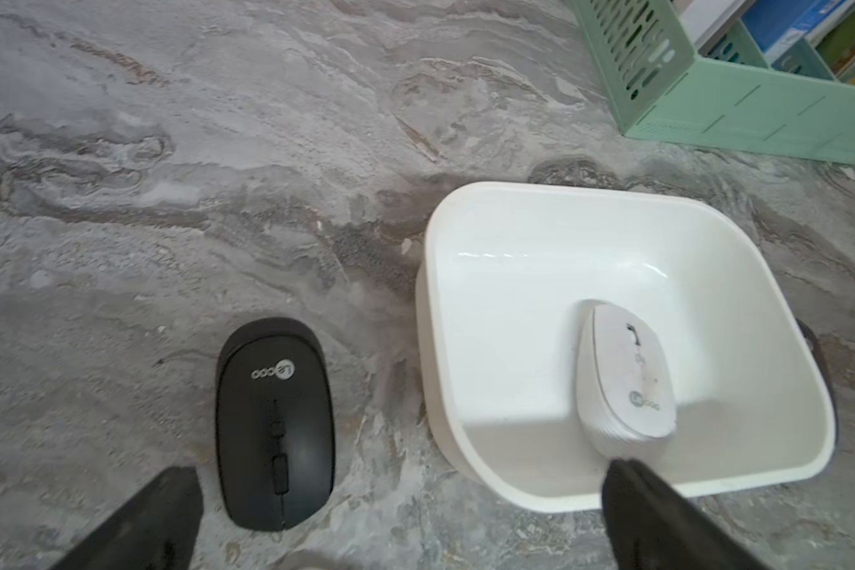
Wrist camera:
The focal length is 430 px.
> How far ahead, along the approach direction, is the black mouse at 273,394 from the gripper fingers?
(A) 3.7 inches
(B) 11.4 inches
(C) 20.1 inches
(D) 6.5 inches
A
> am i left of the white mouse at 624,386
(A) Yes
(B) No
A
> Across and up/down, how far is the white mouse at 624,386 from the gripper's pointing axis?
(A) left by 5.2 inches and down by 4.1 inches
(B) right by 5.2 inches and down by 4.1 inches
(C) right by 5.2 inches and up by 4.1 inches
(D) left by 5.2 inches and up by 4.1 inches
B
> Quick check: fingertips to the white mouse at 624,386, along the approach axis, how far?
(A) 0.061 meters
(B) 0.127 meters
B
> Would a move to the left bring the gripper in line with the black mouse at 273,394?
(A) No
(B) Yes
B
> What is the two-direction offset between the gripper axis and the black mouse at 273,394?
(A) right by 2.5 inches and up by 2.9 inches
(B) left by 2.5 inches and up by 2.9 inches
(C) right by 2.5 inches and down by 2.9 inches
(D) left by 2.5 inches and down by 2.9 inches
D
